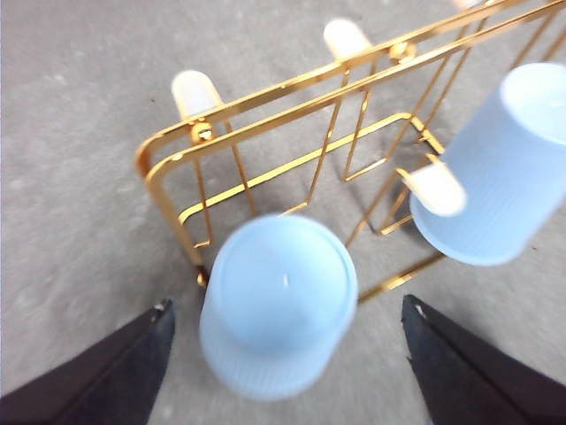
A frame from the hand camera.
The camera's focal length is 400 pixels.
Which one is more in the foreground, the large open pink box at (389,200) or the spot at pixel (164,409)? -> not in the image
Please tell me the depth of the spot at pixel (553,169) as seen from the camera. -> 197 mm
